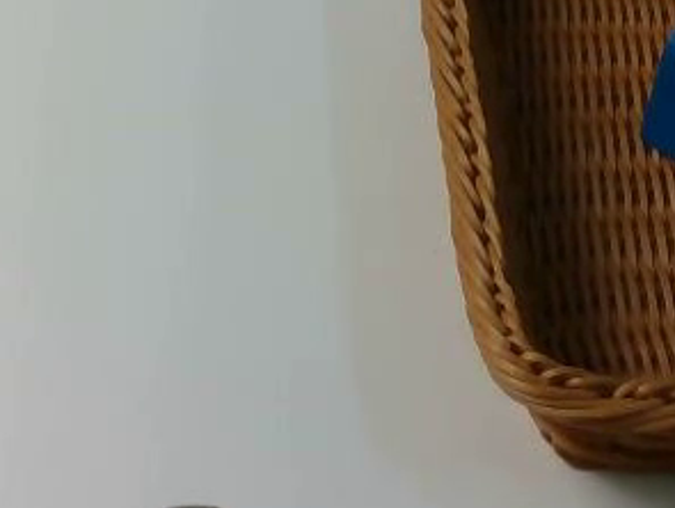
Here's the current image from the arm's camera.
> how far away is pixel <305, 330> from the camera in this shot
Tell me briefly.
488 mm, roughly.
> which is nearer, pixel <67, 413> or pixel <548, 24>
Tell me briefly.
Pixel <67, 413> is the nearer one.
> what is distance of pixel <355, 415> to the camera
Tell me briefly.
Roughly 467 mm.
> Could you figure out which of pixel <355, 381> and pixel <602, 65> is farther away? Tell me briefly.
Pixel <602, 65> is the farther one.
